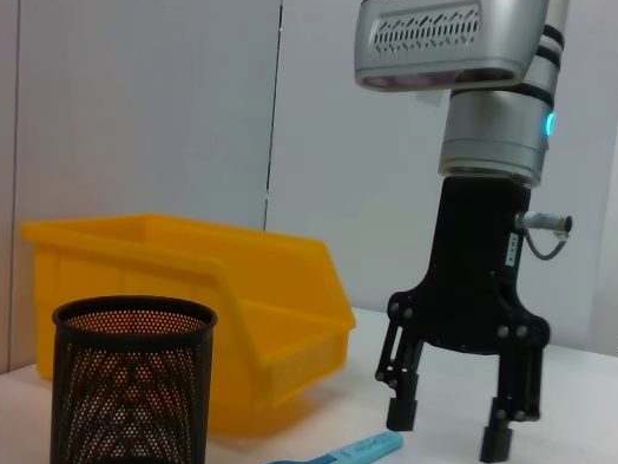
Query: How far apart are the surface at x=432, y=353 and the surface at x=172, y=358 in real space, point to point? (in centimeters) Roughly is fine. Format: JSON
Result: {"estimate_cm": 42}
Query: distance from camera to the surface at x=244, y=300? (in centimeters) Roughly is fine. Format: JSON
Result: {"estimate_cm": 61}
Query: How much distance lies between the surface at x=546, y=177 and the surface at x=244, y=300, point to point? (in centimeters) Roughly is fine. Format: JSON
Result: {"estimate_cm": 39}
